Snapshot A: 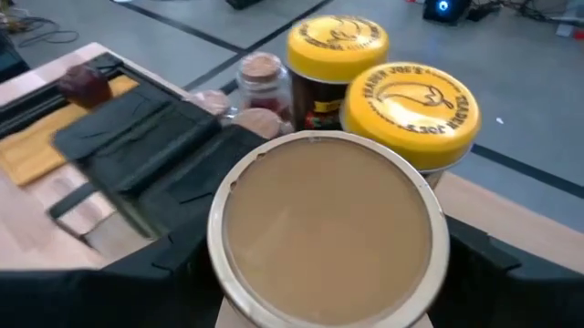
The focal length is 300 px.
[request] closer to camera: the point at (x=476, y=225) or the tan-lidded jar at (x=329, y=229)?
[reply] The tan-lidded jar at (x=329, y=229) is the nearer one.
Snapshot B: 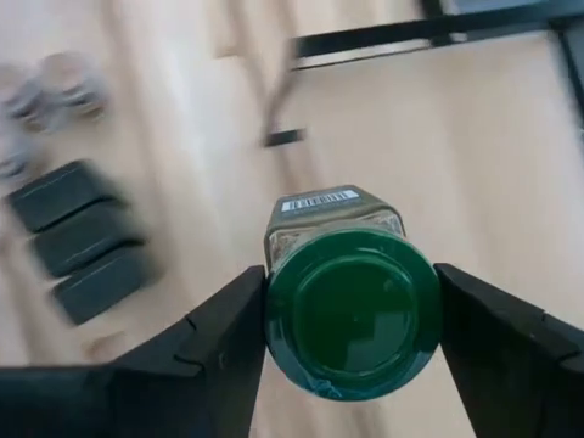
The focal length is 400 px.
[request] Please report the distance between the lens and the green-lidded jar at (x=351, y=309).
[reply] Close to 3.5 inches.
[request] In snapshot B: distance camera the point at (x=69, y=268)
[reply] The point at (x=69, y=268) sits about 10.5 inches away.
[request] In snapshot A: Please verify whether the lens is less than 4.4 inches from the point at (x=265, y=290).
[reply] yes
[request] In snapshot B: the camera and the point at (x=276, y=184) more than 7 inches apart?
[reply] yes
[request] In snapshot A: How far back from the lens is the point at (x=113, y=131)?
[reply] The point at (x=113, y=131) sits about 5.6 inches away.
